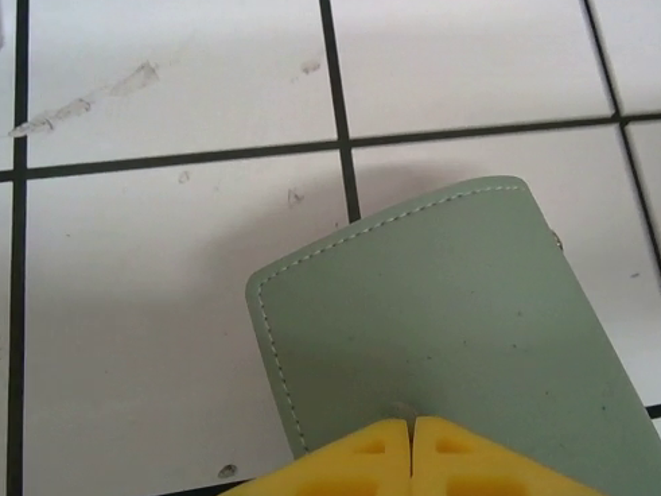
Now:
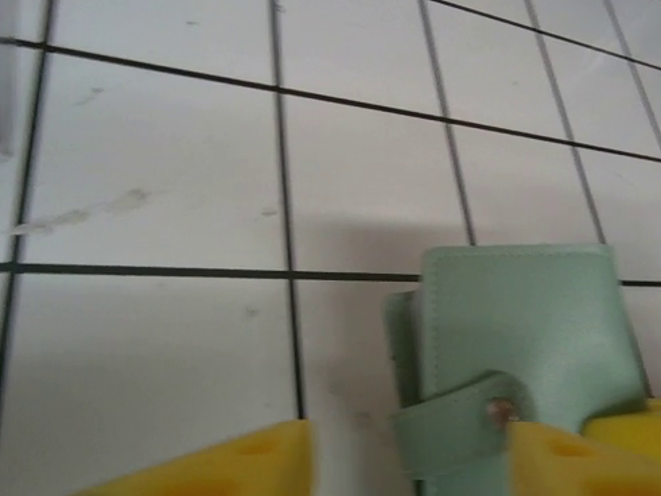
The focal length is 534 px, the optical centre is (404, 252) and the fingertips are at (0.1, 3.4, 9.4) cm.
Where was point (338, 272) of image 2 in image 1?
[403, 134]
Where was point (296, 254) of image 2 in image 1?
[346, 116]
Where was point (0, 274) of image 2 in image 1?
[5, 183]
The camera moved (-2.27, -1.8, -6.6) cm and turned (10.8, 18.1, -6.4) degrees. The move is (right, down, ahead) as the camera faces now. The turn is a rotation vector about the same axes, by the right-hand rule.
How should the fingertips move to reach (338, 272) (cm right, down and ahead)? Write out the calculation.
Match in image 1: (403, 134)
Lens distortion: small
With the camera's turn undone = (403, 134) rotated by (-10.8, -18.1, 6.4) degrees = (239, 225)
Parallax in x = 239 - 338 = -99 px
Pixels from centre = 239 - 404 = -165 px
Depth = (focal length * move right - pixels from centre * move ahead) / parallax = (534 * (-2.27) - (-165) * (-6.6)) / (-99) = (-1212.18 - 1089) / (-99) = -2301.18 / (-99) = 23.2 cm
Right of the camera = (x - centre x) * depth / focal length = (338 - 404) * 23.2 / 534 = -2.9 cm
Down from the camera = (y - centre y) * depth / focal length = (272 - 252) * 23.2 / 534 = 0.9 cm
From the fingertips = (right, down, depth) - fingertips = (-2.9, 0.9, 23.2) - (0.1, 3.4, 9.4) = (-3.0, -2.5, 13.8) cm
Is that point where the fingertips would close? no
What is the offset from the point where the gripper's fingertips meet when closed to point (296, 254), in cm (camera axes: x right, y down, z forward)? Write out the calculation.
Match in image 1: (346, 116)
Lens distortion: small
With the camera's turn undone = (346, 116) rotated by (-10.8, -18.1, 6.4) degrees = (179, 197)
Parallax in x = 179 - 296 = -117 px
Pixels from centre = 179 - 404 = -225 px
Depth = (focal length * move right - pixels from centre * move ahead) / parallax = (534 * (-2.27) - (-225) * (-6.6)) / (-117) = (-1212.18 - 1485) / (-117) = -2697.18 / (-117) = 23.1 cm
Right of the camera = (x - centre x) * depth / focal length = (296 - 404) * 23.1 / 534 = -4.7 cm
Down from the camera = (y - centre y) * depth / focal length = (254 - 252) * 23.1 / 534 = 0.1 cm
From the fingertips = (right, down, depth) - fingertips = (-4.7, 0.1, 23.1) - (0.1, 3.4, 9.4) = (-4.8, -3.3, 13.7) cm
Is that point where the fingertips would close? no
